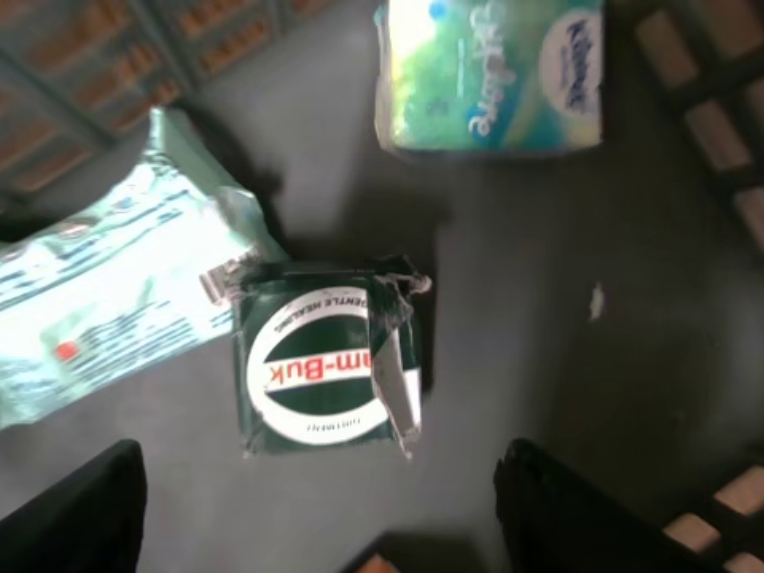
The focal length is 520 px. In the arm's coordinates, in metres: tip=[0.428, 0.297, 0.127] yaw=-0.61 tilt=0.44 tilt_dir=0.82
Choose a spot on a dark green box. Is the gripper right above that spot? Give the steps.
Dark green box: at (328, 360)
Going straight down, the gripper lands at: (301, 397)
Offset right in the image ≈ 0.008 m
Offset up in the image ≈ 0.011 m
Image right, in the arm's axes = (cos(yaw), sin(yaw)) = (cos(-0.61), sin(-0.61)) = (0.820, -0.573)
Image up, in the arm's axes = (-sin(yaw), cos(yaw)) = (0.573, 0.820)
Move = offset right * image right + offset up * image up = 0.008 * (0.820, -0.573) + 0.011 * (0.573, 0.820) = (0.013, 0.004) m
Target = tip + move = (0.428, 0.297) + (0.013, 0.004) = (0.441, 0.301) m
Length of the move = sqrt(0.013^2 + 0.004^2) = 0.014 m
Lined up (within 0.02 m)? 0.014 < 0.02, so yes
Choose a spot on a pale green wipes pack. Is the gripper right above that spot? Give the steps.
Pale green wipes pack: at (75, 296)
Going straight down, the gripper lands at: (301, 397)
Offset right in the image ≈ -0.068 m
Offset up in the image ≈ 0.028 m
Image right, in the arm's axes = (cos(yaw), sin(yaw)) = (cos(-0.61), sin(-0.61)) = (0.820, -0.573)
Image up, in the arm's axes = (-sin(yaw), cos(yaw)) = (0.573, 0.820)
Move = offset right * image right + offset up * image up = -0.068 * (0.820, -0.573) + 0.028 * (0.573, 0.820) = (-0.040, 0.062) m
Target = tip + move = (0.428, 0.297) + (-0.040, 0.062) = (0.388, 0.359) m
Length of the move = sqrt((-0.040)^2 + 0.062^2) = 0.074 m
Lined up (within 0.02 m)? 0.074 >= 0.02, so no
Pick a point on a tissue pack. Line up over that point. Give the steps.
Tissue pack: at (491, 72)
Going straight down, the gripper lands at: (301, 397)
Offset right in the image ≈ 0.058 m
Offset up in the image ≈ 0.099 m
Image right, in the arm's axes = (cos(yaw), sin(yaw)) = (cos(-0.61), sin(-0.61)) = (0.820, -0.573)
Image up, in the arm's axes = (-sin(yaw), cos(yaw)) = (0.573, 0.820)
Move = offset right * image right + offset up * image up = 0.058 * (0.820, -0.573) + 0.099 * (0.573, 0.820) = (0.104, 0.048) m
Target = tip + move = (0.428, 0.297) + (0.104, 0.048) = (0.532, 0.345) m
Length of the move = sqrt(0.104^2 + 0.048^2) = 0.115 m
Already lined up (within 0.02 m)? 0.115 >= 0.02, so no
